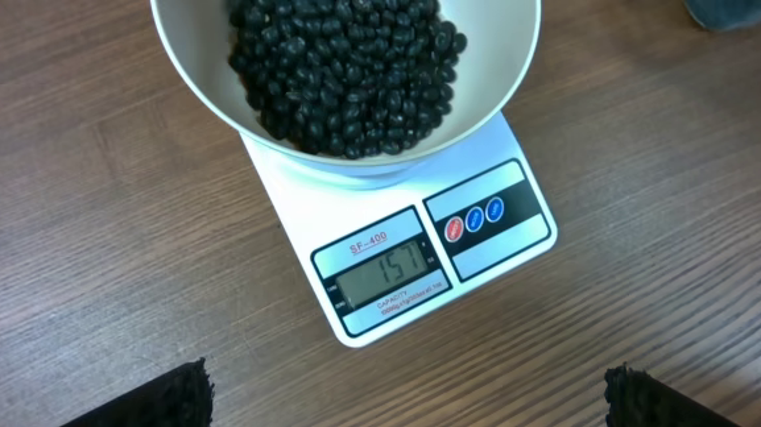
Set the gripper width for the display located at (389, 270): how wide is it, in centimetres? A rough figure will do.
2

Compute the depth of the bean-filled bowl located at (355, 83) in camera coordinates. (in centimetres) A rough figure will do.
23

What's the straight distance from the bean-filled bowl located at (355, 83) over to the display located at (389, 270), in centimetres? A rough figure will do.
11

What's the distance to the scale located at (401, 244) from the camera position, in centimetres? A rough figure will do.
26

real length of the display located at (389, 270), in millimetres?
53

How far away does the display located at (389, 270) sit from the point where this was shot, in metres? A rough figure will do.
0.25

